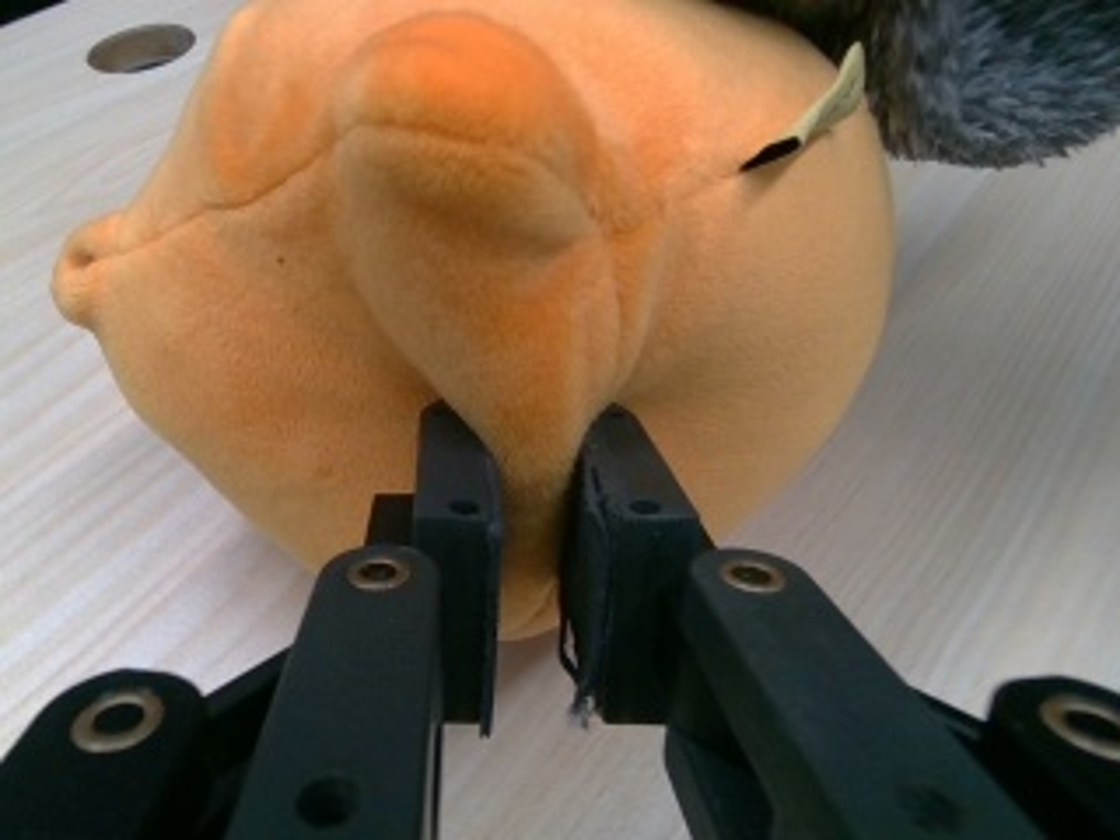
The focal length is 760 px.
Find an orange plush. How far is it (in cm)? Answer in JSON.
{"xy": [488, 264], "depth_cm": 8.9}
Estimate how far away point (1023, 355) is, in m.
0.198
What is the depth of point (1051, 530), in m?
0.165
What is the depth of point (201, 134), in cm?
10.3
